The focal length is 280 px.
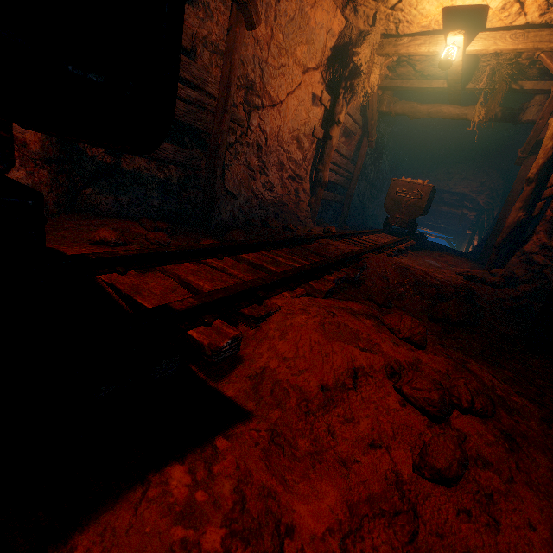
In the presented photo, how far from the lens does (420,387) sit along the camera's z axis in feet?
3.92

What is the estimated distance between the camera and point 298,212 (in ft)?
23.2

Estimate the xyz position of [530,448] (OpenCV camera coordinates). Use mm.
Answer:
(1072, 725, 1169)

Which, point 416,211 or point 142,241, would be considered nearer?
point 142,241

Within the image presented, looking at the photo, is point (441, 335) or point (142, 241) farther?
point (142, 241)

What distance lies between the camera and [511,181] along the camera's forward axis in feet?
37.1

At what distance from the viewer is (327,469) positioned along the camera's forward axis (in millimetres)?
917

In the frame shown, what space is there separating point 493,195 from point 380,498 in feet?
53.7

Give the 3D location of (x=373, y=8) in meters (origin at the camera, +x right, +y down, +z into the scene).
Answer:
(1.89, -5.23, 5.39)

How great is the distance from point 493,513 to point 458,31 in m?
7.07

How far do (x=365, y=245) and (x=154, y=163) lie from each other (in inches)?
140

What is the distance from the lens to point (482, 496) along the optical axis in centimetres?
93

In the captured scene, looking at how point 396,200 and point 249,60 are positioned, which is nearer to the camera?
point 249,60

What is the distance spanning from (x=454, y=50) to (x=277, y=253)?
595 cm

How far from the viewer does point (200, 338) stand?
1183 mm

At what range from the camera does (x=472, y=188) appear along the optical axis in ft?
45.1

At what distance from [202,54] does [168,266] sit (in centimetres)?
352

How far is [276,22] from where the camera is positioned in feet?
15.6

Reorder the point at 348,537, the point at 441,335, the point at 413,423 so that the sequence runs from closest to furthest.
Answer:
the point at 348,537 → the point at 413,423 → the point at 441,335

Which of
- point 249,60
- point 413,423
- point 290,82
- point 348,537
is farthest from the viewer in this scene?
point 290,82

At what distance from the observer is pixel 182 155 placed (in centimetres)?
381

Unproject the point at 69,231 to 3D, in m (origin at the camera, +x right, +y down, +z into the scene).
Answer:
(-1.81, -0.40, 2.42)

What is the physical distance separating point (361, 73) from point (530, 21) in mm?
2885
